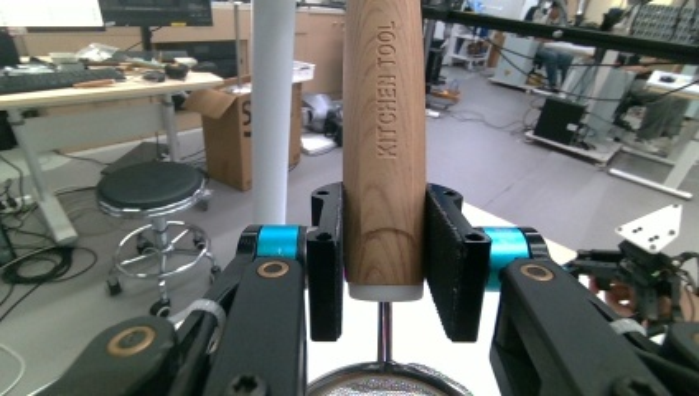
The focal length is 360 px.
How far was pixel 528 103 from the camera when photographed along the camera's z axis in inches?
179.24

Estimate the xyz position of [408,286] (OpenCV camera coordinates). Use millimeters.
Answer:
(16, 24, 99)

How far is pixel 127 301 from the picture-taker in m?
1.31

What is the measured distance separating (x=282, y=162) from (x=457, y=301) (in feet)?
0.43

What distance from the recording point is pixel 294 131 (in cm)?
225.5

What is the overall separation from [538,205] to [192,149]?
2.32 m

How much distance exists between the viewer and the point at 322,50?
3.29 metres

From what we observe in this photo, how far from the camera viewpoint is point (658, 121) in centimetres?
341.4

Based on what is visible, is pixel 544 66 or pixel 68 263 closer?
pixel 68 263

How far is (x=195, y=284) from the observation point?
1396mm

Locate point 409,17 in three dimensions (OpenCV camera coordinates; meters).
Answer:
(0.017, -0.053, 0.104)

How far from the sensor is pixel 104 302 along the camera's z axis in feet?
4.24

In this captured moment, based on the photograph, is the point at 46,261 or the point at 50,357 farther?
the point at 46,261

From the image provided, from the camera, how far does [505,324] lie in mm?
75

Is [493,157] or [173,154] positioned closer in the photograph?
[173,154]

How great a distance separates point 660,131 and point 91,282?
15.164 ft

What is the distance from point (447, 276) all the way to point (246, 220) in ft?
6.01

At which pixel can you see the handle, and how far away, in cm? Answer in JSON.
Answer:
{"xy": [383, 124], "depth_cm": 10.0}
